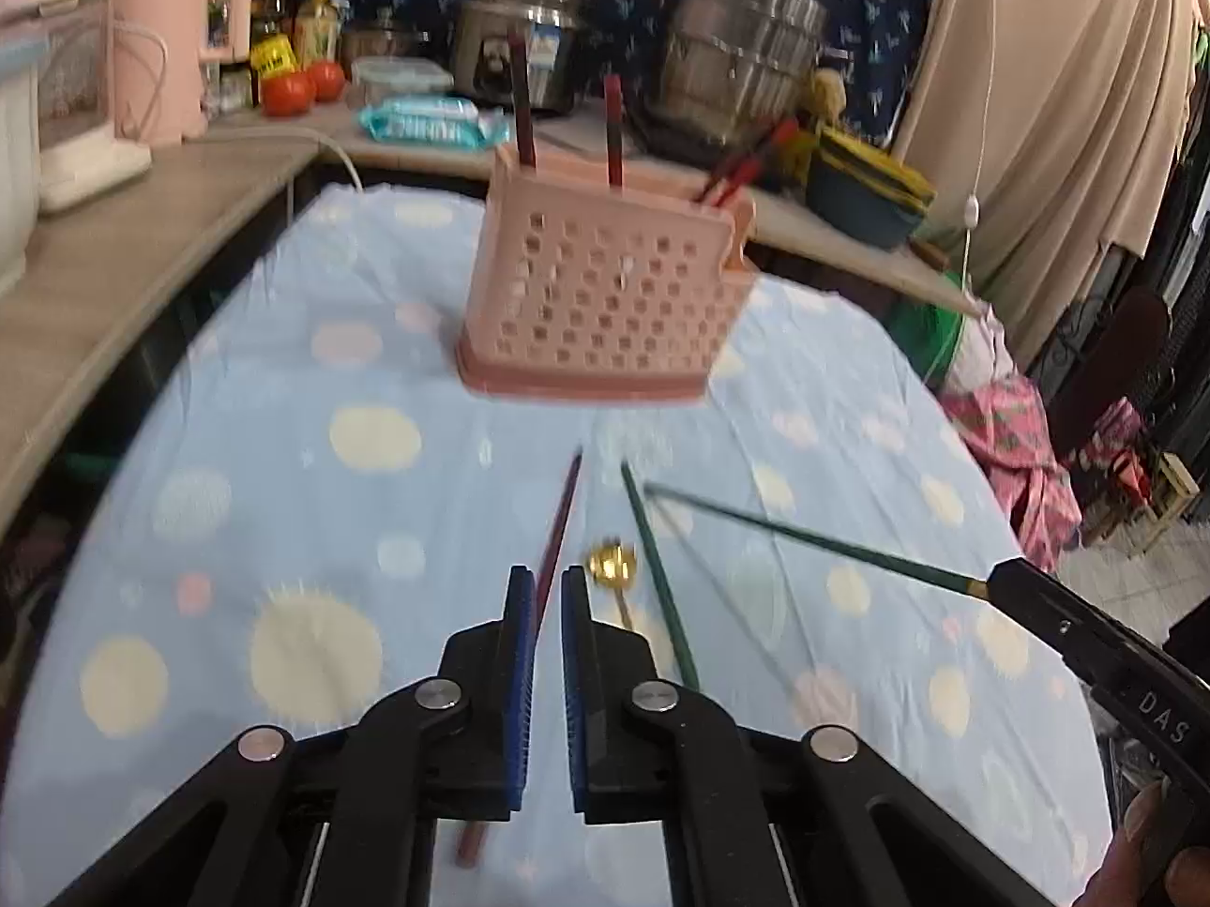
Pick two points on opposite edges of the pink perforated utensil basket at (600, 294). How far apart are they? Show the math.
True span ~ 15.8 cm
Edges: (591, 400), (634, 165)
Span in the image = sqrt((634 - 591)**2 + (400 - 165)**2) = 239 px
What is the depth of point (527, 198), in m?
0.284
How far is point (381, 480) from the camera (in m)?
0.299
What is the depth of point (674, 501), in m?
0.337
